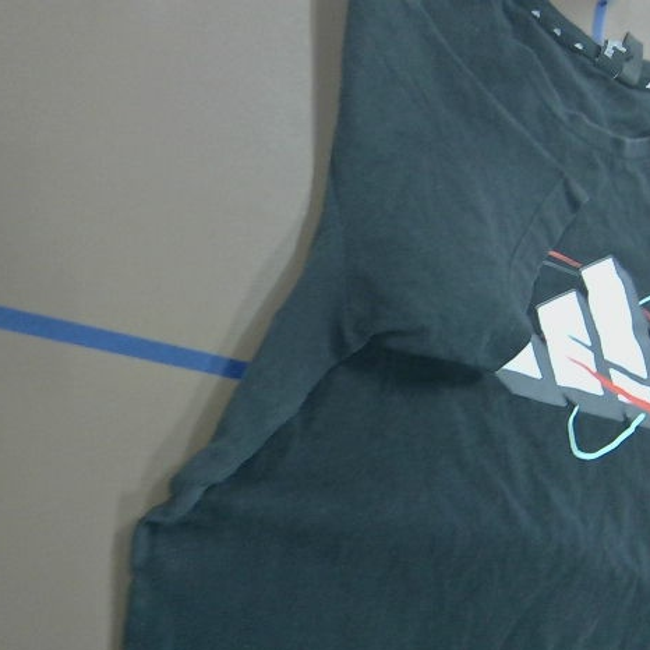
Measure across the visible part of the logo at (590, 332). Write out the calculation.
Real size ≈ 12.5 cm
Edges: (571, 258), (620, 444)
Size in the image = √((620 - 571)² + (444 - 258)²) = 192 px
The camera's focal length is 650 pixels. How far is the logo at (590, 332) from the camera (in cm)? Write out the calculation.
Distance from the camera = focal length · real size / size in the image = 650 · 12.5 / 192 = 42.3 cm
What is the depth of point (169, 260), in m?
0.32
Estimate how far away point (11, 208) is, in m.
0.29
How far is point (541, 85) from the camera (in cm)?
44.2
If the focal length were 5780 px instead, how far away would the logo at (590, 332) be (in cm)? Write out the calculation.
Distance from the camera = focal length · real size / size in the image = 5780 · 12.5 / 192 = 376.3 cm
